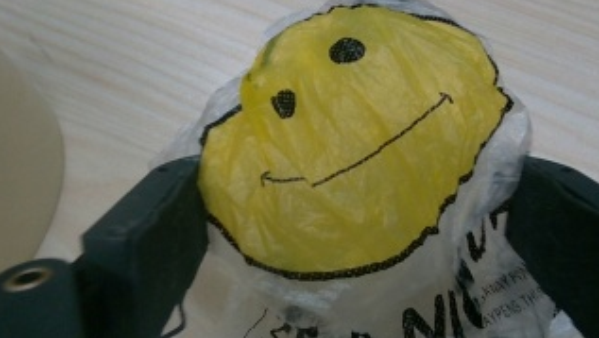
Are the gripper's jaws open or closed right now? The gripper is open, with its two dark jaws spread apart.
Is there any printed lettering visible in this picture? Yes, near the bottom.
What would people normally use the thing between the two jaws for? Carrying shopping or other items.
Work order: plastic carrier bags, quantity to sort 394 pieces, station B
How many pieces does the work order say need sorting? 394 pieces
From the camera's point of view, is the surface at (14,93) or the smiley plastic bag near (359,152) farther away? the surface at (14,93)
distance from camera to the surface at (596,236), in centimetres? 6.8 centimetres
